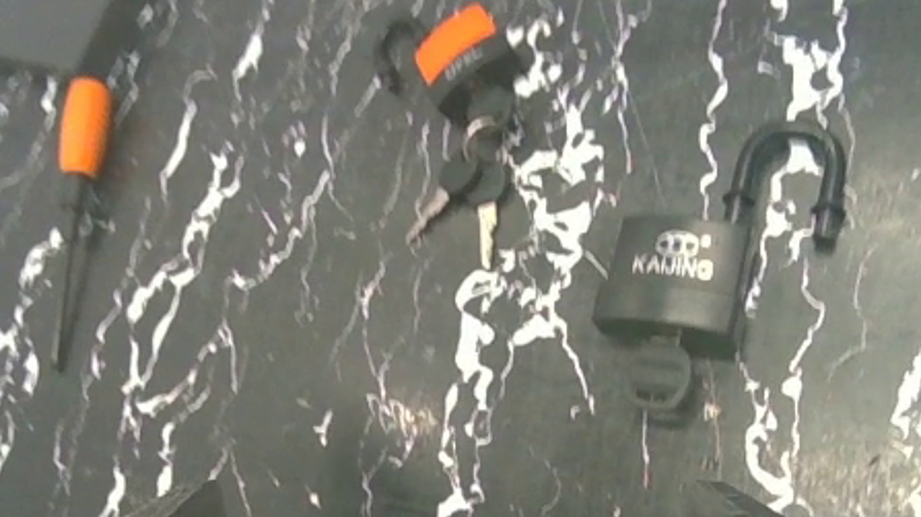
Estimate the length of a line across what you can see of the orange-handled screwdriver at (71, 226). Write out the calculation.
Real size ≈ 17.8 cm
Edge pixels: (55, 363), (90, 78)
Size in pixels = √((90 − 55)² + (363 − 78)²) = 287 px
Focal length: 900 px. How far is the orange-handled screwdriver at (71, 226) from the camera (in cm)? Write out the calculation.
Depth = focal length × real size / size in pixels = 900 × 17.8 / 287 = 55.8 cm
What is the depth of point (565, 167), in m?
0.410
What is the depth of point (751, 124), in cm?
37.6
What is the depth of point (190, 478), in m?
0.459
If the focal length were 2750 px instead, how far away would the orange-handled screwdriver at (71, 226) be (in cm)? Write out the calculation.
Depth = focal length × real size / size in pixels = 2750 × 17.8 / 287 = 170.6 cm
